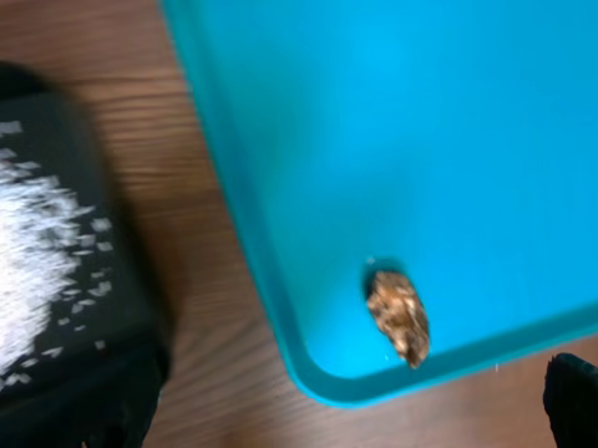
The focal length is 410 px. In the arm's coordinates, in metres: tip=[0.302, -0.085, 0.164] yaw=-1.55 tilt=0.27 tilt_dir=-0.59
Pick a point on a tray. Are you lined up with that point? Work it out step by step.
Tray: pixel (447, 136)
Going straight down, the gripper lands at: (310, 216)
Offset right in the image ≈ 0.089 m
Offset up in the image ≈ 0.051 m
Image right, in the arm's axes = (cos(yaw), sin(yaw)) = (cos(-1.55), sin(-1.55)) = (0.021, -1.000)
Image up, in the arm's axes = (-sin(yaw), cos(yaw)) = (1.000, 0.021)
Move = offset right * image right + offset up * image up = 0.089 * (0.021, -1.000) + 0.051 * (1.000, 0.021) = (0.053, -0.088) m
Goal = tip + move = (0.302, -0.085) + (0.053, -0.088) = (0.355, -0.173) m
Distance to move = sqrt(0.053^2 + (-0.088)^2) = 0.103 m
Lined up (within 0.02 m)? 0.103 >= 0.02, so no
